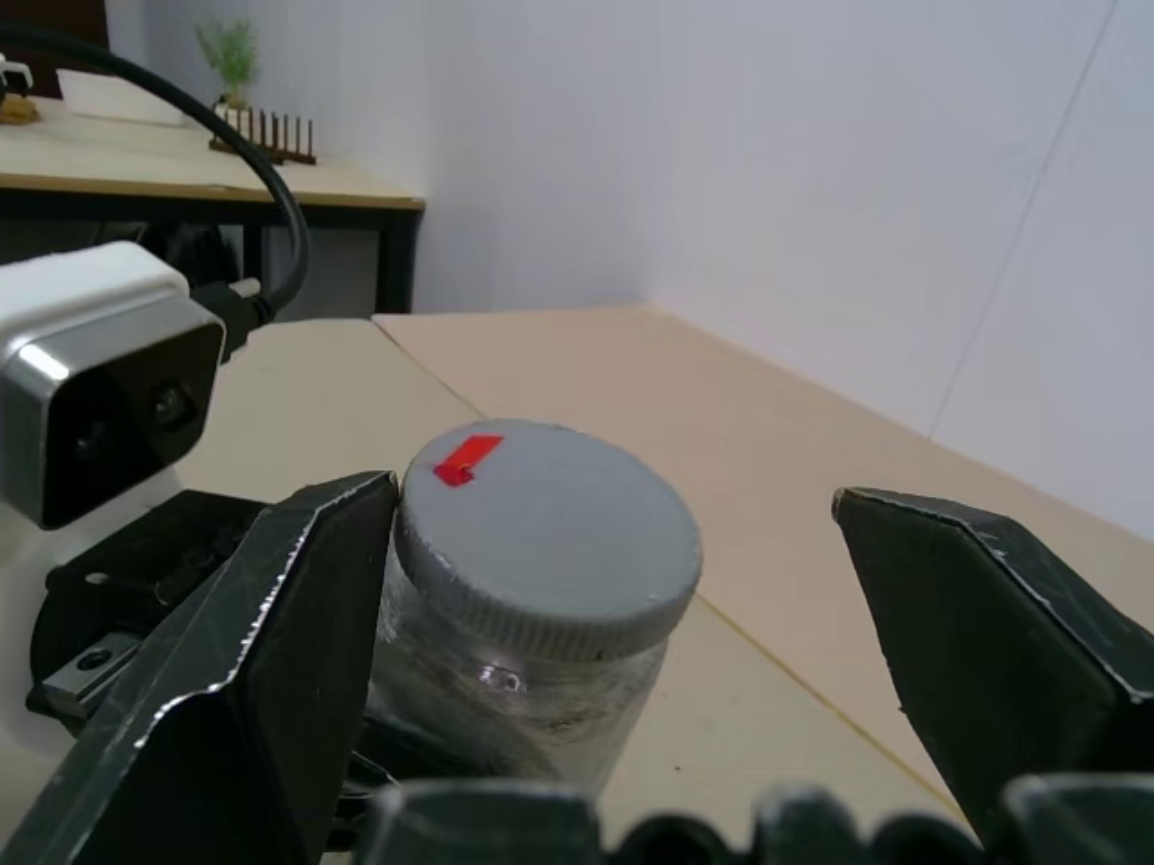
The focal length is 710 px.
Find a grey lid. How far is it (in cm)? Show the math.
Pixel: (563, 557)
Edges: (402, 490), (690, 594)
Apparent size = √((690 − 402)² + (594 − 490)²) = 306 px
True size ≈ 4.1 cm
Depth = focal length × true size / apparent size = 710 × 4.1 / 306 = 9.5 cm
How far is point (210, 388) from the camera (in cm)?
14.9
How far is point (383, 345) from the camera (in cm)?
65.6
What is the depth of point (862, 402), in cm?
73.1
